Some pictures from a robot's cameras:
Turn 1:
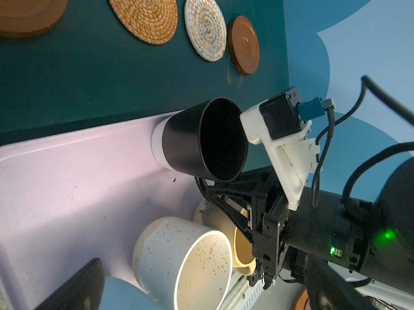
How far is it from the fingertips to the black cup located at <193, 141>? 5 inches
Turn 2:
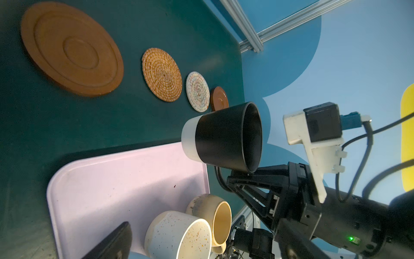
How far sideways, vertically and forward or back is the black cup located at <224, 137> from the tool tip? right by 1 inch / up by 1 inch / forward by 4 inches
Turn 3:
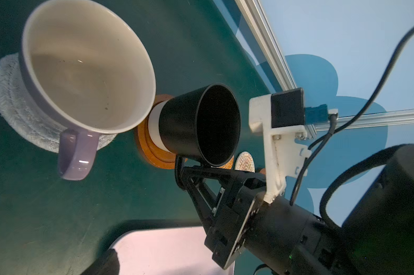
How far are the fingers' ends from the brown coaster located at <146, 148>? 7 inches
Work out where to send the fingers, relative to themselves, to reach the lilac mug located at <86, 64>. left by 5 inches / up by 3 inches / forward by 6 inches
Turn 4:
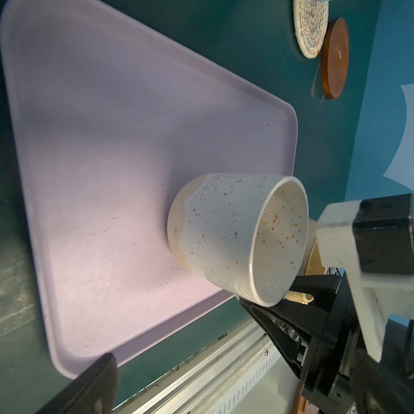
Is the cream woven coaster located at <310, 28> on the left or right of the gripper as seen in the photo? right
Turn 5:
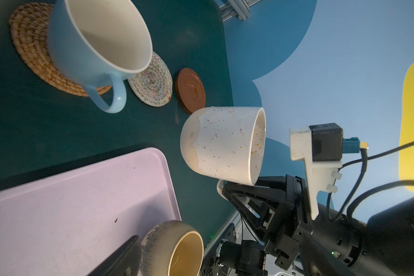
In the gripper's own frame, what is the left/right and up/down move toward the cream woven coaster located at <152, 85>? left by 5 inches / up by 2 inches
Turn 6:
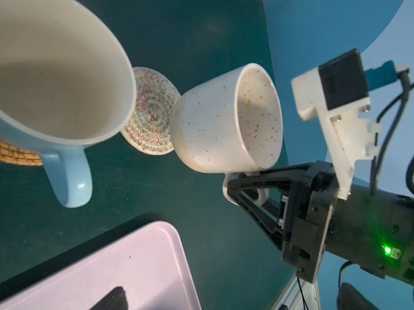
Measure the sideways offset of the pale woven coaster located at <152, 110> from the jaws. left by 4 inches
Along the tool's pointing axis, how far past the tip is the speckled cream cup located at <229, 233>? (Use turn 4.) 3 inches
